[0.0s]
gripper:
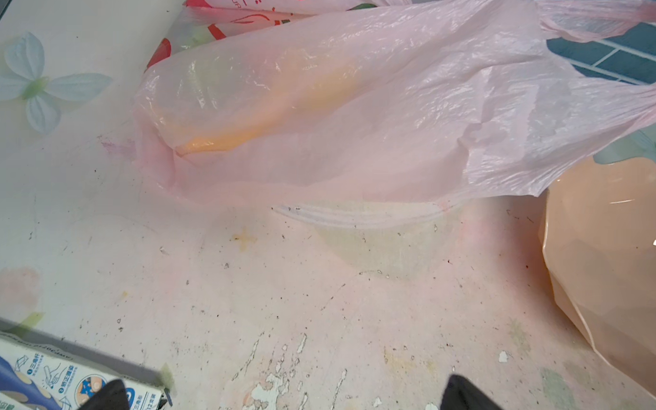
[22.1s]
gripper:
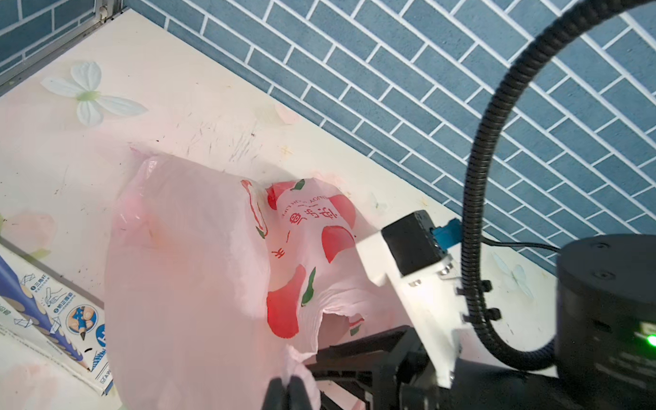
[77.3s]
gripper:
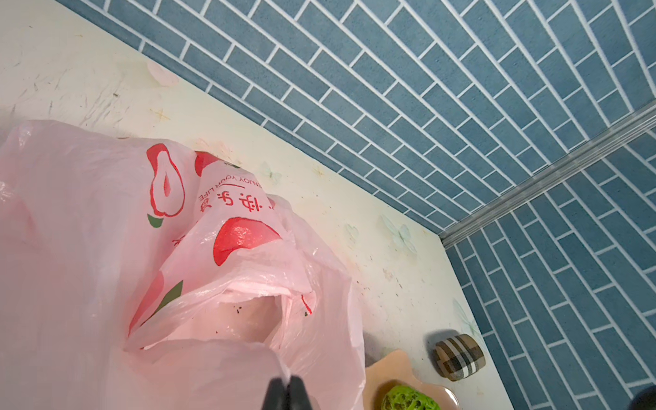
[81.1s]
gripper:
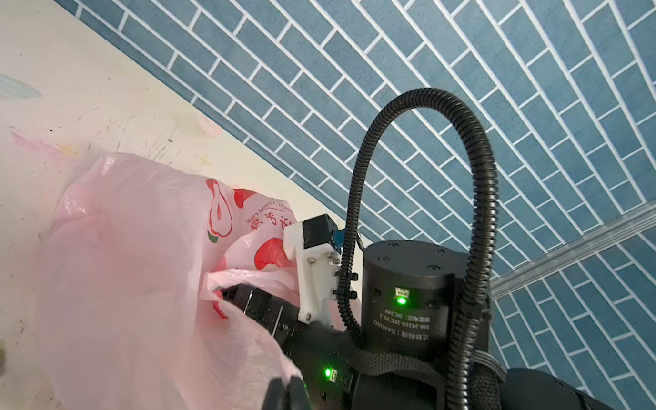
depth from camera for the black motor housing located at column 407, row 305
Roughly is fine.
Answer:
176 mm
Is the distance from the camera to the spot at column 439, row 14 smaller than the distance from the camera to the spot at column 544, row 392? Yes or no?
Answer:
no
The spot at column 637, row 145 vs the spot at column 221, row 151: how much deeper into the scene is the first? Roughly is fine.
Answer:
157 mm
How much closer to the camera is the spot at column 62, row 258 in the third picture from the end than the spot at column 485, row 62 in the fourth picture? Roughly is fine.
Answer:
308 mm
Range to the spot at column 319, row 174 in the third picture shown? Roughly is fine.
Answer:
664 mm
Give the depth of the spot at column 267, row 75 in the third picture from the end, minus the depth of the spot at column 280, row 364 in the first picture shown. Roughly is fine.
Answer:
316 mm
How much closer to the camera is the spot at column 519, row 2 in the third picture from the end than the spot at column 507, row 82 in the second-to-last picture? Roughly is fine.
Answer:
163 mm
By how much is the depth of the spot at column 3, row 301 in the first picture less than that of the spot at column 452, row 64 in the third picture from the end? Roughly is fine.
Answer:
339 mm
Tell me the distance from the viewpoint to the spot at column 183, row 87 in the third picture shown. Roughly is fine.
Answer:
503 mm
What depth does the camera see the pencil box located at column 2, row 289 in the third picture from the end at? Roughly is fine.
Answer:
221 mm
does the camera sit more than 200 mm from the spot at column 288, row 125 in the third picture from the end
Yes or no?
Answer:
yes
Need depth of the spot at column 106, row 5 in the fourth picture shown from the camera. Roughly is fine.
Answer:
474 mm
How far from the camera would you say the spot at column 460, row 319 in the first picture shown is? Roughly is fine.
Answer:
358 mm
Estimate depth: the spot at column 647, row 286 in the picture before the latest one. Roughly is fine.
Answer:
694 mm
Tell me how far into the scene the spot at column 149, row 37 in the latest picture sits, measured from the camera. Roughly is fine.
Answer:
509 mm
